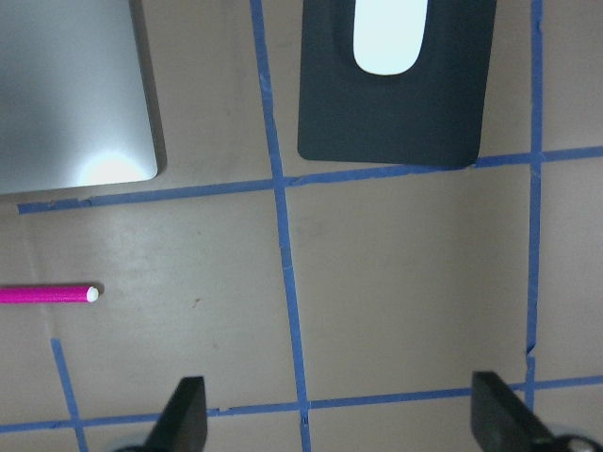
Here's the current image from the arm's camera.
Relative to the gripper, where exactly is the mouse: left/right, above/below, ahead/behind? -> right: 0.061 metres, up: 0.211 metres, forward: 0.235 metres
